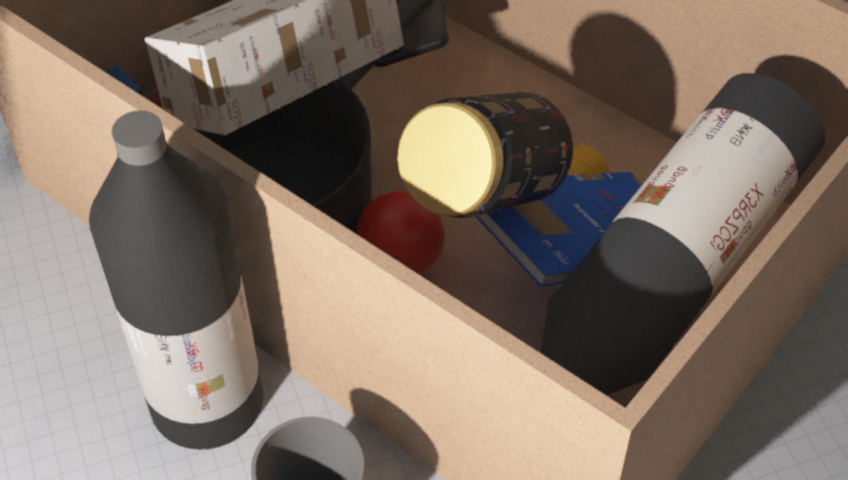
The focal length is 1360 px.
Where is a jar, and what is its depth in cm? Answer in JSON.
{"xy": [484, 153], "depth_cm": 92.1}
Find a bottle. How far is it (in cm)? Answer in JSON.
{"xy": [681, 233], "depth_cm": 94.1}
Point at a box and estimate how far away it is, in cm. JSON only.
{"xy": [264, 56], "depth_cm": 102.0}
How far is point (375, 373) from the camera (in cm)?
96.4
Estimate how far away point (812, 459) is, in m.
1.02
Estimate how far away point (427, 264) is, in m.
1.08
